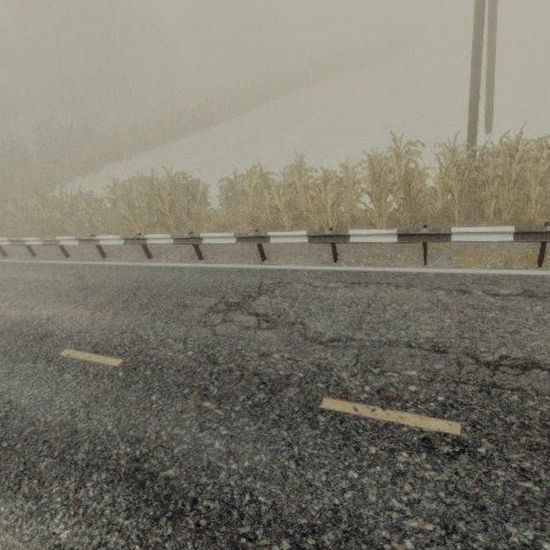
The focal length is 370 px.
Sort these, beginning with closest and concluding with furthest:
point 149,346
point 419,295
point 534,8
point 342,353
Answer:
point 342,353, point 419,295, point 149,346, point 534,8

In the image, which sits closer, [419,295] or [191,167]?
[419,295]

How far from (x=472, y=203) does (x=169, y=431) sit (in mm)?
8094

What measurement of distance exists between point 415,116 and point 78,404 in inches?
838

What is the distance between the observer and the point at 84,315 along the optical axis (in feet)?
29.4

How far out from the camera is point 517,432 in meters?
4.17

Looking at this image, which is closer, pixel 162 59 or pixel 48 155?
pixel 48 155

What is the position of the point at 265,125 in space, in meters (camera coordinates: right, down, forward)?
(-0.70, -11.76, 29.57)

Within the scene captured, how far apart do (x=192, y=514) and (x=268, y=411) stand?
62.3 inches

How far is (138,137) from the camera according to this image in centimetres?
2901

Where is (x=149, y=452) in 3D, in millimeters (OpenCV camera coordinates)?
(-1783, 2547, 5157)

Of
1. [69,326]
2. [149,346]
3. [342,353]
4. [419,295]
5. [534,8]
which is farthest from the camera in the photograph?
[534,8]

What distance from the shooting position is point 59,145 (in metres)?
33.0

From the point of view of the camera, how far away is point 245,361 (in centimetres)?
625

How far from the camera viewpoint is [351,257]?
8.72 meters

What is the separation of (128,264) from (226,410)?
23.6 feet

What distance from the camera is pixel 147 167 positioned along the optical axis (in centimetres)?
2693

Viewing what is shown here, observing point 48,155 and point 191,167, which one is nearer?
point 191,167

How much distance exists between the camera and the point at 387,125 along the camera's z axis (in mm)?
20612
